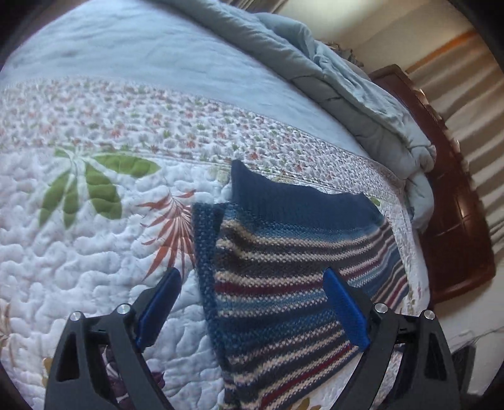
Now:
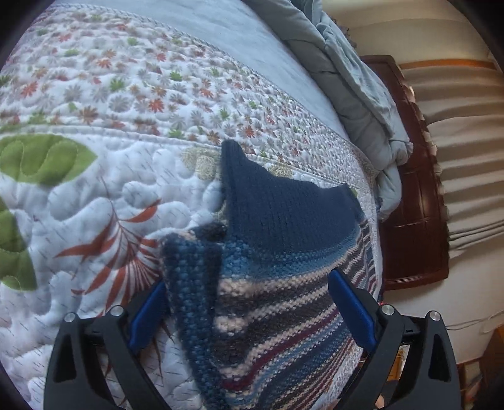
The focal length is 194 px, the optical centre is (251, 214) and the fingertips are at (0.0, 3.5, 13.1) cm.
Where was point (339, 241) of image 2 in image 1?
[340, 229]
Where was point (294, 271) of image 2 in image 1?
[282, 234]
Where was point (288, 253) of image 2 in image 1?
[277, 222]
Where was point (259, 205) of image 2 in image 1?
[253, 193]
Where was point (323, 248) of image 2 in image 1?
[315, 227]
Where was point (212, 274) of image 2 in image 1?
[218, 222]
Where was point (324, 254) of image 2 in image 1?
[316, 231]
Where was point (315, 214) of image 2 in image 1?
[309, 206]
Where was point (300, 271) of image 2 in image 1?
[287, 235]
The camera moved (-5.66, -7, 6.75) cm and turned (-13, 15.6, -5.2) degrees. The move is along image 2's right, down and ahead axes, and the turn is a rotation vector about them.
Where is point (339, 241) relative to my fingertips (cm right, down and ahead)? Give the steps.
Same point in image 1: (340, 229)
Lens distortion: small
Corrected for the turn = (340, 229) rotated by (13, -15.6, 5.2) degrees = (282, 190)
Shift in x = 282 − 339 = -57 px
Pixels from centre = 282 − 251 = 31 px
Depth = (focal length × move right − pixels from centre × move ahead) ÷ shift = (194 × (-5.66) − 31 × 6.75) ÷ (-57) = (-1098.04 − 209.25) ÷ (-57) = -1307.29 ÷ (-57) = 22.9 cm
Right of the camera ≈ 11.3 cm
Down from the camera ≈ 3.4 cm
Offset = (right, down, depth) − fingertips = (11.3, 3.4, 22.9) − (0.0, 3.5, 13.1) = (11.3, -0.1, 9.8) cm
Between the fingers? no
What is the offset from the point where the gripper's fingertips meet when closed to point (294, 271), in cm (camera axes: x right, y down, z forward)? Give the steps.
Same point in image 1: (282, 234)
Lens distortion: small
Corrected for the turn = (282, 234) rotated by (13, -15.6, 5.2) degrees = (229, 190)
Shift in y = 190 − 271 = -81 px
Pixels from centre = 190 − 214 = -24 px
Depth = (focal length × move down − pixels from centre × move ahead) ÷ shift = (194 × (-7) − (-24) × 6.75) ÷ (-81) = (-1358 − (-162)) ÷ (-81) = -1196 ÷ (-81) = 14.8 cm
Right of the camera ≈ 3.4 cm
Down from the camera ≈ 4.5 cm
Offset = (right, down, depth) − fingertips = (3.4, 4.5, 14.8) − (0.0, 3.5, 13.1) = (3.4, 1.0, 1.7) cm
Between the fingers? maybe
